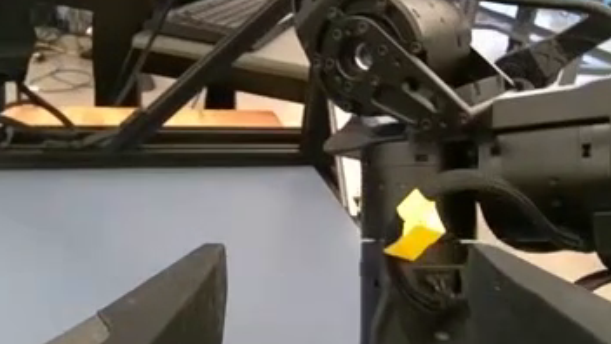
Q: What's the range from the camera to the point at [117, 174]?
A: Approximately 0.574m.
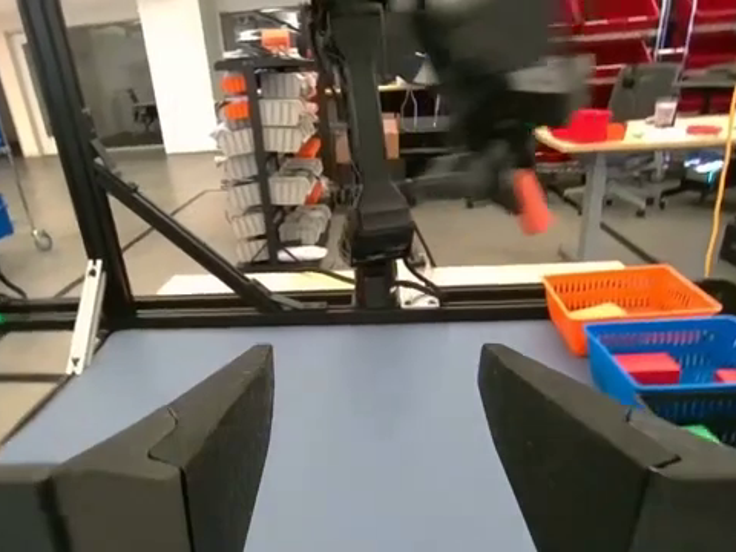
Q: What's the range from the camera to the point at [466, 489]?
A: Approximately 0.397m.
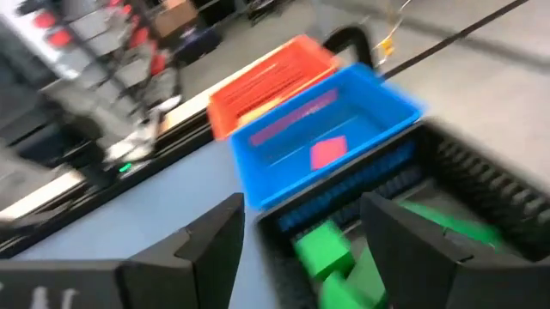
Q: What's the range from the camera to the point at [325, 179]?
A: Approximately 0.200m.
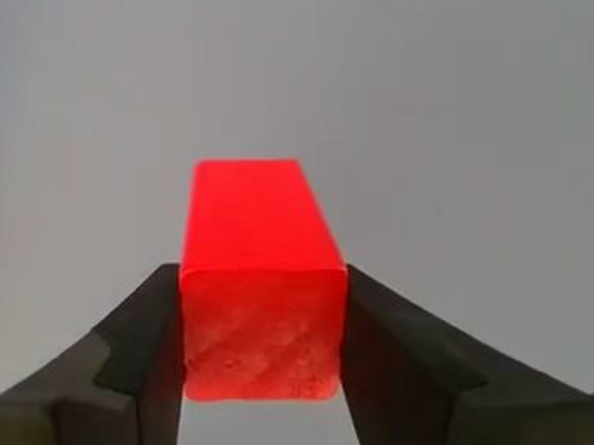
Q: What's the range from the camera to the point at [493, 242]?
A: Approximately 0.216m.
